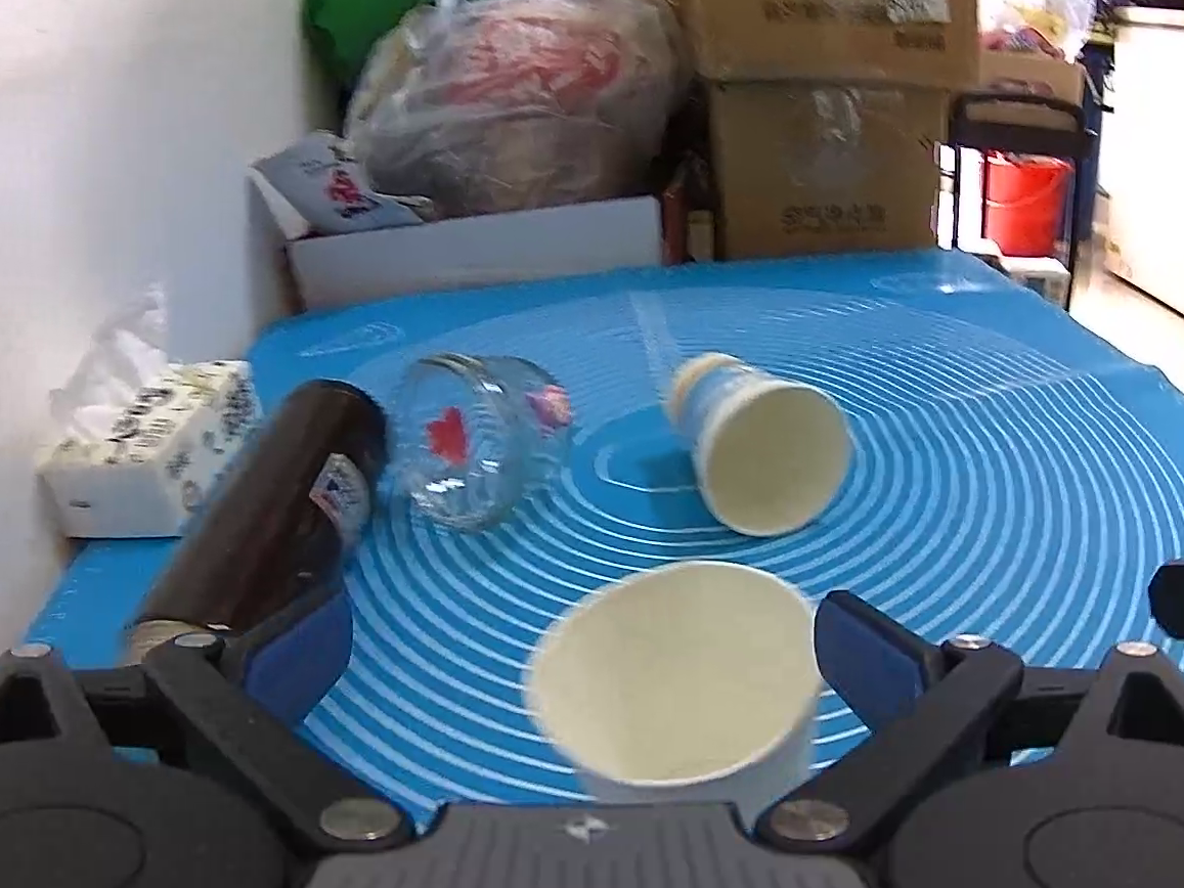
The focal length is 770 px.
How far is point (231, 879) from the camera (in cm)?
4.9
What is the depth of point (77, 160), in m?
0.375
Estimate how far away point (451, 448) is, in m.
0.327
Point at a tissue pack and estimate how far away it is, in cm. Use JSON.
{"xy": [135, 479], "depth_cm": 33.5}
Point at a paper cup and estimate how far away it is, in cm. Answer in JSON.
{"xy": [772, 446], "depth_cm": 30.5}
